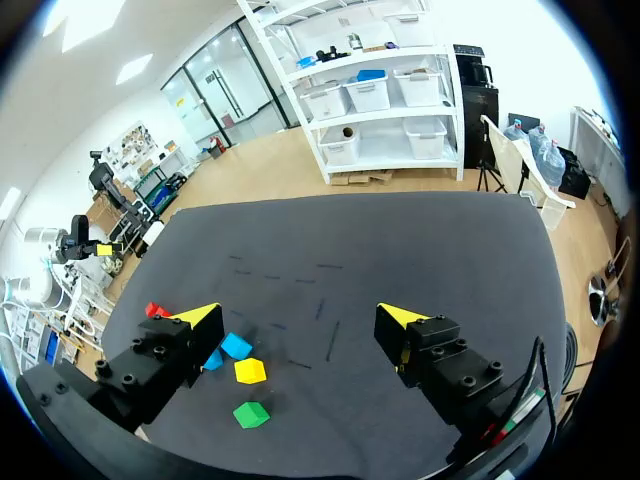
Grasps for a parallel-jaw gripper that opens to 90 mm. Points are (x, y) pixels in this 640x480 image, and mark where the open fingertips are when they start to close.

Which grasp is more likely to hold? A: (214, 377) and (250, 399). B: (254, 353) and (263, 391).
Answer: B

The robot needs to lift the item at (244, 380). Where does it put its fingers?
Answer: [[235, 376], [276, 370]]

